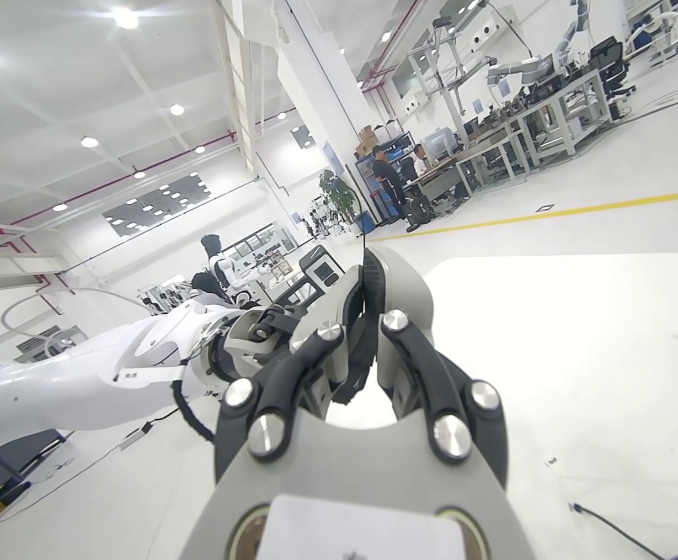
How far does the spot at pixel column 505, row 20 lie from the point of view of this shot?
Depth: 3.6 meters.

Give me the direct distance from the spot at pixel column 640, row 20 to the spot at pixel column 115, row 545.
approx 8.7 meters

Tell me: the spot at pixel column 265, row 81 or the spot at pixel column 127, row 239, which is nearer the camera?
The spot at pixel column 265, row 81 is closer to the camera.

